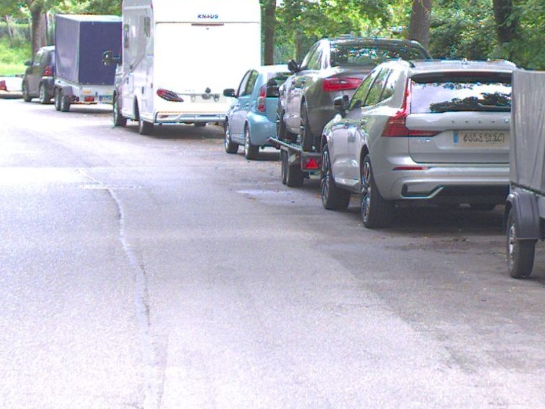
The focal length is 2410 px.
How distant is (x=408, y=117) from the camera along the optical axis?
22.6 meters

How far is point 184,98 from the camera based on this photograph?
4709cm

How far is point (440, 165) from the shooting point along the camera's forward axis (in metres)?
22.6

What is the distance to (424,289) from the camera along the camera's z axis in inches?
680

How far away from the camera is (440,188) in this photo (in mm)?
22604

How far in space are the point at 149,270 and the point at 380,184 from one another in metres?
5.73

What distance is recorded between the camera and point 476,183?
22.5 metres

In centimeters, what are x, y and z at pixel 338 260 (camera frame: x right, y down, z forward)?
(53, 45, 1953)

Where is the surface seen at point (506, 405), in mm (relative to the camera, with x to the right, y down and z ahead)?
(1107, 942, 11417)

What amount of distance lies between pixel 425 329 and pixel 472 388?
274cm

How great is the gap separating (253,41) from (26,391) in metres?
35.6

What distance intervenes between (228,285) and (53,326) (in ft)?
9.67

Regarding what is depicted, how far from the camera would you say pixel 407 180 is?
22.8 metres

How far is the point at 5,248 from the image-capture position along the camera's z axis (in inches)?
816

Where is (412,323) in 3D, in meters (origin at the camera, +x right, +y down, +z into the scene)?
(0.86, 0.73, 14.89)

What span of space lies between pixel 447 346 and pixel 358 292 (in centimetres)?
327

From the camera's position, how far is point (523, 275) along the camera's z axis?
1856 cm

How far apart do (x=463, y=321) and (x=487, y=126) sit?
305 inches
